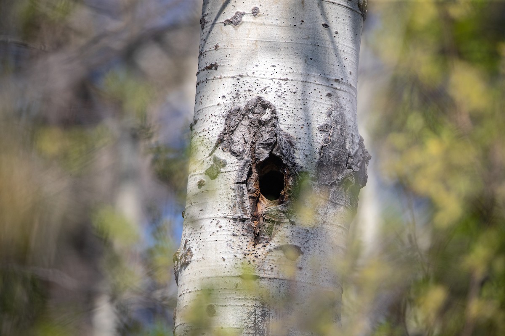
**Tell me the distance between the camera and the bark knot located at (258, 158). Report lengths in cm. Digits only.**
116.4

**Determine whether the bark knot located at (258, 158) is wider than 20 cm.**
nope

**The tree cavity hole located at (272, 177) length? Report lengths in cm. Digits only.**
7.0

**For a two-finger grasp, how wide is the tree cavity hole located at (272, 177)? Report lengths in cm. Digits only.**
3.8

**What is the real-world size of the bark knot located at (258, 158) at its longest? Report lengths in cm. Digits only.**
21.0

